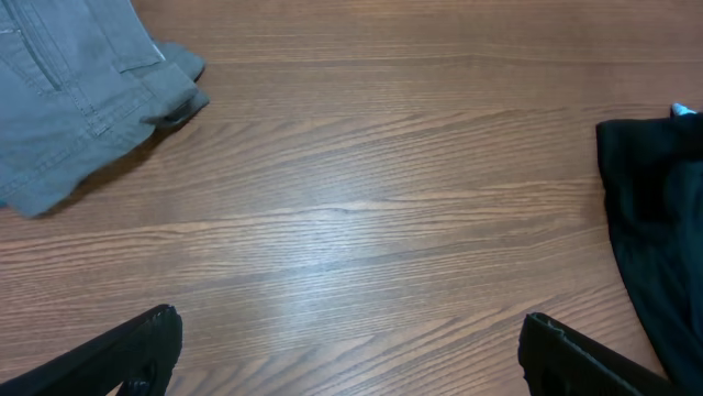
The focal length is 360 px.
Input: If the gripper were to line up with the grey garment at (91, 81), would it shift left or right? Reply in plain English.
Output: Horizontally, the grey garment at (91, 81) is offset from the gripper to the left.
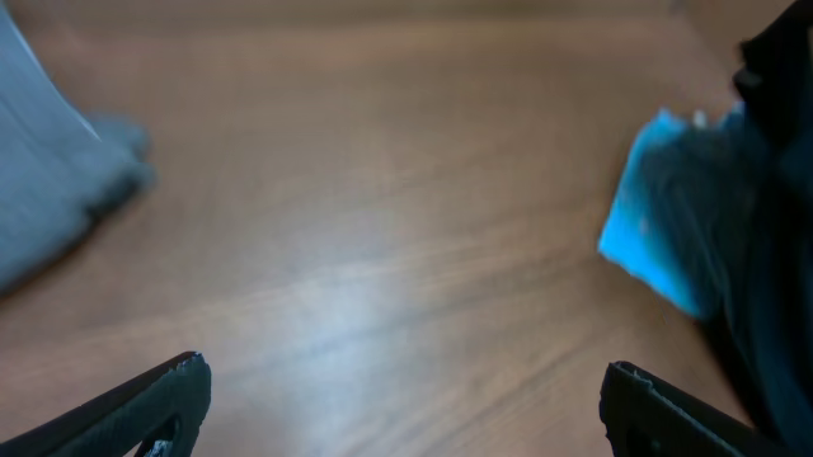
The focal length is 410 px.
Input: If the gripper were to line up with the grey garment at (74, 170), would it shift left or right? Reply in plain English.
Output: Horizontally, the grey garment at (74, 170) is offset from the gripper to the left.
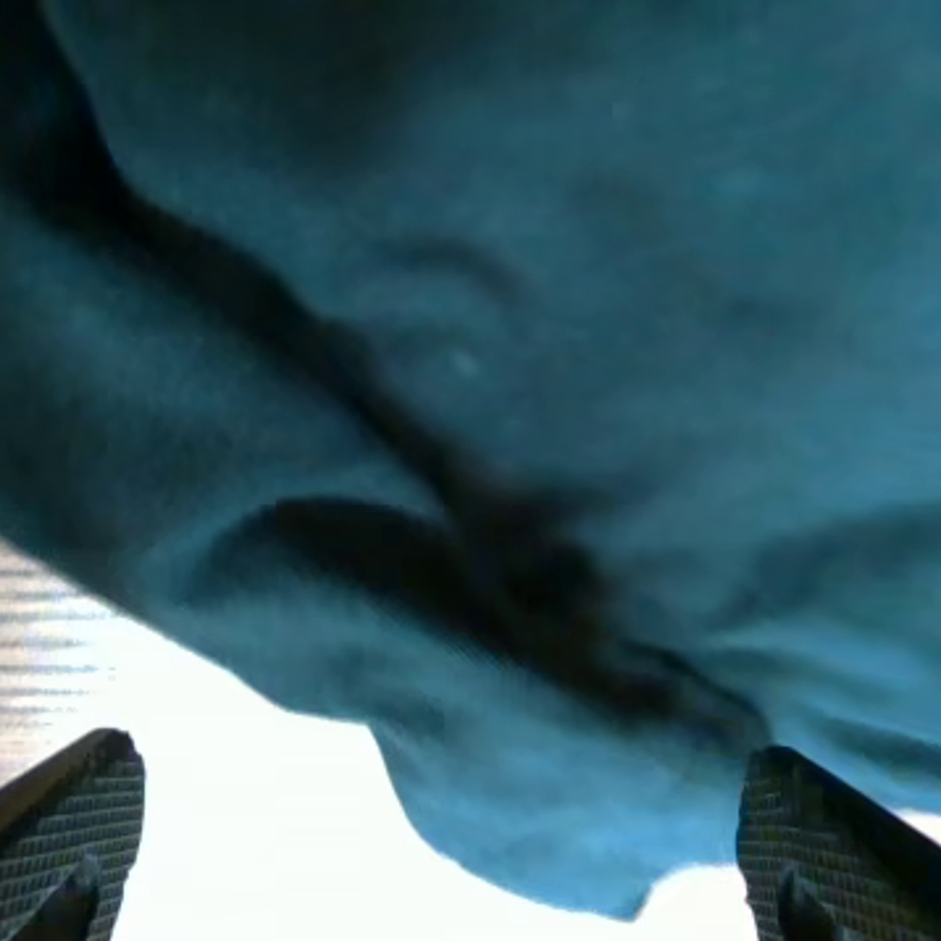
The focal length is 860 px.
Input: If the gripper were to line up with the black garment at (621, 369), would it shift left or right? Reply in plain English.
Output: Horizontally, the black garment at (621, 369) is offset from the gripper to the right.
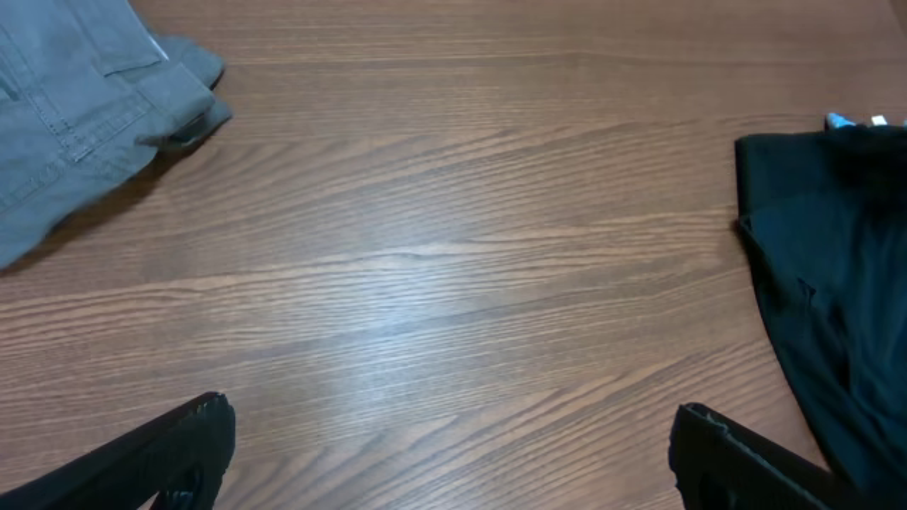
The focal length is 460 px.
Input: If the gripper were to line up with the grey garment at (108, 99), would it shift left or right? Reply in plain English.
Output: Horizontally, the grey garment at (108, 99) is offset from the gripper to the left.
